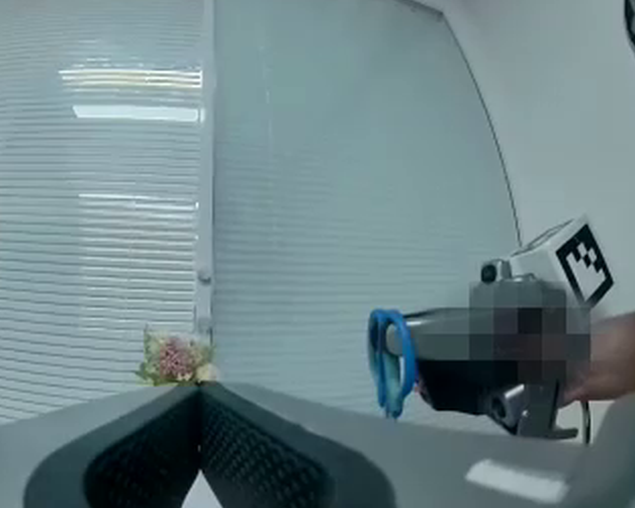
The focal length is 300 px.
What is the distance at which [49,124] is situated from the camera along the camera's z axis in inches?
20.97

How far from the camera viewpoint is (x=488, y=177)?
114.1cm

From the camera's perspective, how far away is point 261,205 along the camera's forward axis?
735 millimetres

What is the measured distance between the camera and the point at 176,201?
0.644 meters

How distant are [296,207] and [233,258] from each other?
209mm

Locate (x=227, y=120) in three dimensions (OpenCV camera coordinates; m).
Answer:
(-0.221, -0.356, 0.739)

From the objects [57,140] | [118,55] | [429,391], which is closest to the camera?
[429,391]

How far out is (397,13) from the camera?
1186 mm

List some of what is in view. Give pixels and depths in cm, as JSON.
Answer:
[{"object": "scissors", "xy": [389, 361], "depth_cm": 22.2}]

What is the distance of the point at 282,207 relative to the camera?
2.485 ft

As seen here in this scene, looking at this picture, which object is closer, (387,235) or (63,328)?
(63,328)

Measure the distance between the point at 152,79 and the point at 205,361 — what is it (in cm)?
74.0

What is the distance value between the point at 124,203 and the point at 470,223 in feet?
3.422

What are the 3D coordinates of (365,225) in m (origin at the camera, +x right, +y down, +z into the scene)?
(0.128, -0.075, 0.852)

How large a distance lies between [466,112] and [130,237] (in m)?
1.283

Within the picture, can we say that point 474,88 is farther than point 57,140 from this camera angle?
Yes

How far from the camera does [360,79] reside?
3.182 ft

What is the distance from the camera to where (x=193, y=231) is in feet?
2.118
